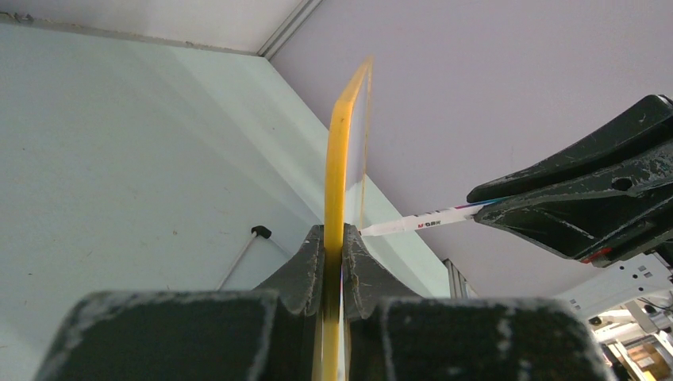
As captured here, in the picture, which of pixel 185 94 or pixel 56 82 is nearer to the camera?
pixel 56 82

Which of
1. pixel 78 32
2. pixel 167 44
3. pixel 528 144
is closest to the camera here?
pixel 78 32

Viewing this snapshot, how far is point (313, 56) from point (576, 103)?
61.1cm

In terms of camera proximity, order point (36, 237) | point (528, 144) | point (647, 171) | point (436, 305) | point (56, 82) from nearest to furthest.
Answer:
point (436, 305), point (647, 171), point (36, 237), point (56, 82), point (528, 144)

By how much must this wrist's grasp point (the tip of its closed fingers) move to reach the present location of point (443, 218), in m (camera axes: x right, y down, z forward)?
(0.071, 0.000, 0.079)

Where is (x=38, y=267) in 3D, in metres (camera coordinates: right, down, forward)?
(-0.195, 0.050, 0.220)

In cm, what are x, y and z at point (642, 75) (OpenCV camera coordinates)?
(63.1, -23.9, 70.4)

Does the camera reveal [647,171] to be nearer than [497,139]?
Yes

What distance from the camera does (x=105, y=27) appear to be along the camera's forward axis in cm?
44.6

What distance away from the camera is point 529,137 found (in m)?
0.79

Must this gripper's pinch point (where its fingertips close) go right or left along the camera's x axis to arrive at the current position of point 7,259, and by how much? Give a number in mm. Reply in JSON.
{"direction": "left", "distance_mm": 204}

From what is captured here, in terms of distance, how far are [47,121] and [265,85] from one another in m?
0.47

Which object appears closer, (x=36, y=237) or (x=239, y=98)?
(x=36, y=237)

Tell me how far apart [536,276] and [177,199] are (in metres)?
0.91

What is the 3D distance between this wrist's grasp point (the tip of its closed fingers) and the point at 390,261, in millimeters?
519

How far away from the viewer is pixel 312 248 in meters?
0.11

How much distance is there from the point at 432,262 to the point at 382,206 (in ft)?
0.61

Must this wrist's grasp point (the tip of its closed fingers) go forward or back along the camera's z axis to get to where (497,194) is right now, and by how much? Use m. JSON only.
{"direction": "forward", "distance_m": 0.079}

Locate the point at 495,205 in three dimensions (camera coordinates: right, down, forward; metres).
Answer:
(0.099, 0.010, 0.216)

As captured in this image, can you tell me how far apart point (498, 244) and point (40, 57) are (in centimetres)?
94.6

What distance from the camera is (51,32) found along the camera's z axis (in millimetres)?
356

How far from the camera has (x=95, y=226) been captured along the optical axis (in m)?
0.26

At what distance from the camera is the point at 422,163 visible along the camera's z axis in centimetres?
86.6

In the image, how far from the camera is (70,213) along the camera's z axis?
0.26 metres

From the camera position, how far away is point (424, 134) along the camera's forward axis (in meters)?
0.84

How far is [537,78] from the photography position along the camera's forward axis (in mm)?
750

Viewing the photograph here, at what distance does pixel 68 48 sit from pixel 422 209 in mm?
771
